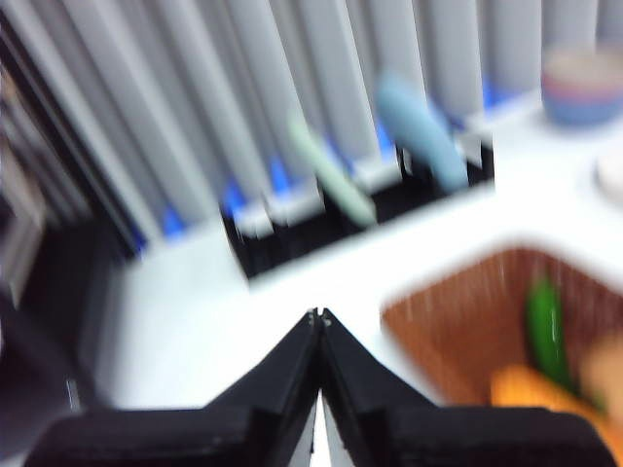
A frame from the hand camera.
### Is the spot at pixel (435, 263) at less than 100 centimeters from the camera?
Yep

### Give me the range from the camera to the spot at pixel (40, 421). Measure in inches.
20.4 inches or so.

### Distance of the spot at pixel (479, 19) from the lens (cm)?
I'd say 82.6 centimeters.

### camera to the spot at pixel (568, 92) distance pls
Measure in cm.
It's roughly 72.1 centimeters from the lens.

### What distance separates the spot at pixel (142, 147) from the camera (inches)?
The spot at pixel (142, 147) sits about 28.4 inches away.

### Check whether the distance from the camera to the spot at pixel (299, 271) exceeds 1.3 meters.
Nope

